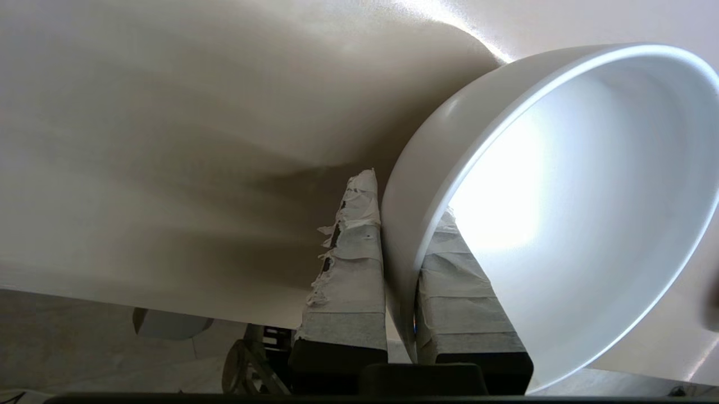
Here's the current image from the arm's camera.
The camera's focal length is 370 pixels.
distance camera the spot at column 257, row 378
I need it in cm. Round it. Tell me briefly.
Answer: That's 70 centimeters.
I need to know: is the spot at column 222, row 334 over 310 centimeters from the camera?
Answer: no
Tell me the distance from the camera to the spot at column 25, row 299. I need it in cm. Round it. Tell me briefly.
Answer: Looks like 104 centimeters.
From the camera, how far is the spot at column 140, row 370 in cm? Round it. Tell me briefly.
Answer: It's about 129 centimeters away.
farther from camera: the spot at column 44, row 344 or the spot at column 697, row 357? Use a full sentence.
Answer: The spot at column 44, row 344 is the more distant one.
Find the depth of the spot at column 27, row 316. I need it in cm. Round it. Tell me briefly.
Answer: Maybe 107 centimeters.
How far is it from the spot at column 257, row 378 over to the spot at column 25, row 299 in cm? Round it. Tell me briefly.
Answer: Around 84 centimeters.
